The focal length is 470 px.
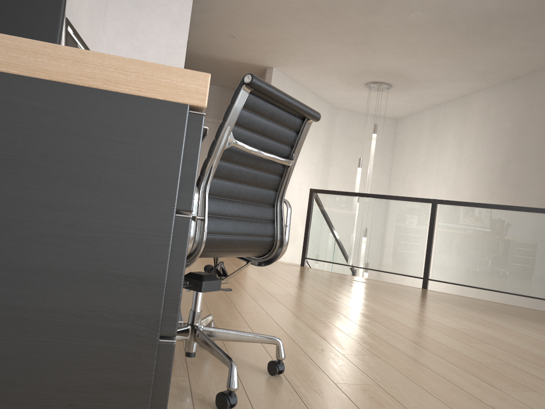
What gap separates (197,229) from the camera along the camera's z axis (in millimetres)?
1386

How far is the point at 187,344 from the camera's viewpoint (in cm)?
166

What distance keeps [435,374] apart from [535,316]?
272 cm

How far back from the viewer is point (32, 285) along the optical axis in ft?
1.73

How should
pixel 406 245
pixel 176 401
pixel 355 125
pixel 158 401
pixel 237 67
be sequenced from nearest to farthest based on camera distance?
pixel 158 401
pixel 176 401
pixel 406 245
pixel 237 67
pixel 355 125

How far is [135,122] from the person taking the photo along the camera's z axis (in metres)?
0.55

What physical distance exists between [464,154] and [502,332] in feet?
13.4

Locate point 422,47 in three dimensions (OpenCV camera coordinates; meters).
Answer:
(1.70, -1.78, 5.35)

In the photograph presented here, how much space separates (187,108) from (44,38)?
0.64 m

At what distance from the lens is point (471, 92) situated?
6778 mm

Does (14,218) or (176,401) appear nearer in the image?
(14,218)

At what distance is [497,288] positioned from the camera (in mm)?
4852

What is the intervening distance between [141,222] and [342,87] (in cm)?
708

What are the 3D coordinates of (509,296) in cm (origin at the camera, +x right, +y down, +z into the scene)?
(281, 110, 560)

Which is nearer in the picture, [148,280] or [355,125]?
[148,280]

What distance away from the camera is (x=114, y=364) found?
0.55 meters

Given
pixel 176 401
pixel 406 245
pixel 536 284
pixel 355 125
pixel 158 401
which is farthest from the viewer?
pixel 355 125

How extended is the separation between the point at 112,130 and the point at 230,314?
89.6 inches

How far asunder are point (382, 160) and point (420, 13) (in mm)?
4508

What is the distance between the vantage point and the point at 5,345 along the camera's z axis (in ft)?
1.71

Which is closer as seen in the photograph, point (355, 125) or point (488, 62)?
point (488, 62)

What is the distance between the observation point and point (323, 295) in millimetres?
3823

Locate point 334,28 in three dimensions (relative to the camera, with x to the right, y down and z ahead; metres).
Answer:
(0.68, -1.92, 5.14)
